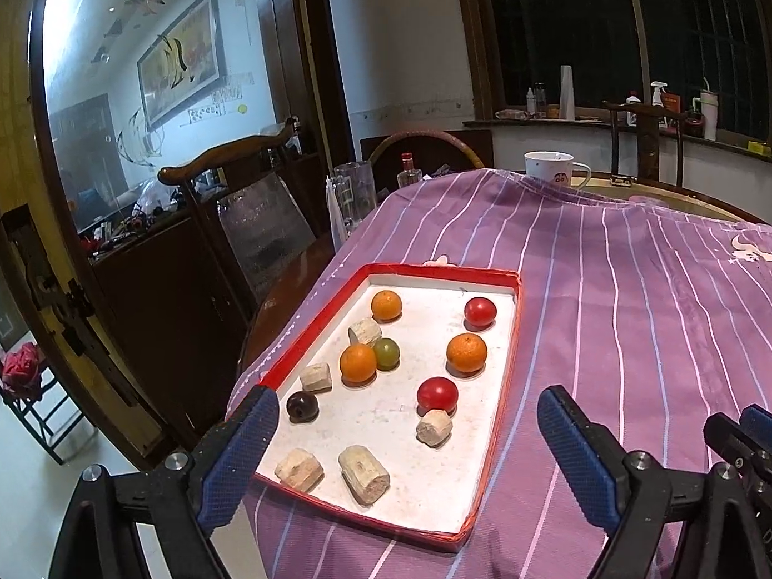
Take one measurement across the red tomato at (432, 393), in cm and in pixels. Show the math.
Physical size: about 3.2 cm
Opposite edges: (417, 392), (458, 395)
Apparent size = sqrt((458 - 417)^2 + (395 - 392)^2) = 41 px
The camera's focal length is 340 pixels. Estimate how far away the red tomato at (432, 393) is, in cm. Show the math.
Distance from the camera = focal length * physical size / apparent size = 340 * 3.2 / 41 = 26.5 cm
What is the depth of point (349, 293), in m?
0.420
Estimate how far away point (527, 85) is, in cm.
149.2
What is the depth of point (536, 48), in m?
1.362
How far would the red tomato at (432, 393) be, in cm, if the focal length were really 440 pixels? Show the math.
Distance from the camera = focal length * physical size / apparent size = 440 * 3.2 / 41 = 34.3 cm
